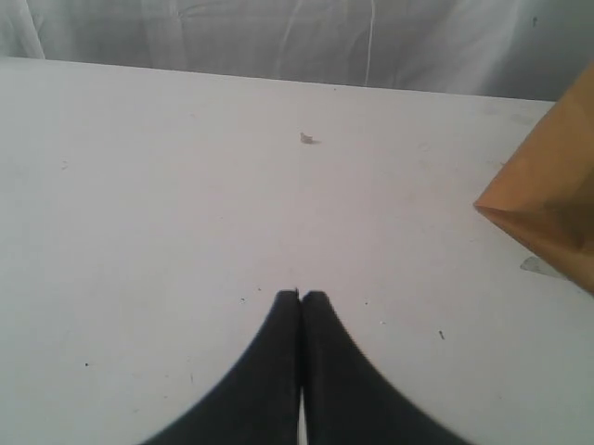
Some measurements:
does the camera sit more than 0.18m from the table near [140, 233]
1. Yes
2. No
1.
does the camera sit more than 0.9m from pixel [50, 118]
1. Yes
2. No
2.
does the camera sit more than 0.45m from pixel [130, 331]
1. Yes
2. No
2.
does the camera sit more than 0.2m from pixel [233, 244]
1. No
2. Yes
2.
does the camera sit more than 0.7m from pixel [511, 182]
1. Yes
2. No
2.
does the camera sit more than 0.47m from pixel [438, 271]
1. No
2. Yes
1.
